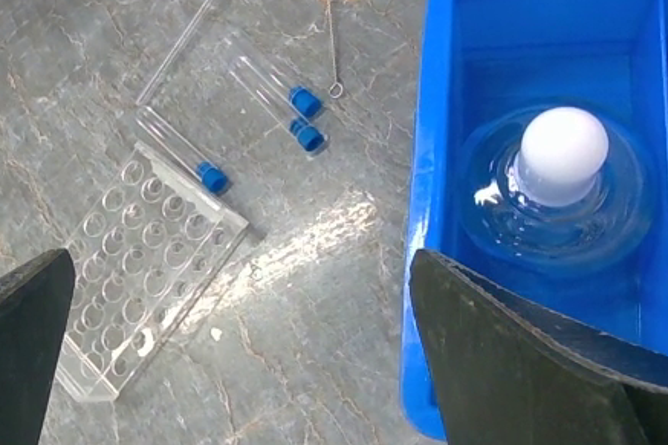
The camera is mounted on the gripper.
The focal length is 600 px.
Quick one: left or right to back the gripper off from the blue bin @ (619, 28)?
left

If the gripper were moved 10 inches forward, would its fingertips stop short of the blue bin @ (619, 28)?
no

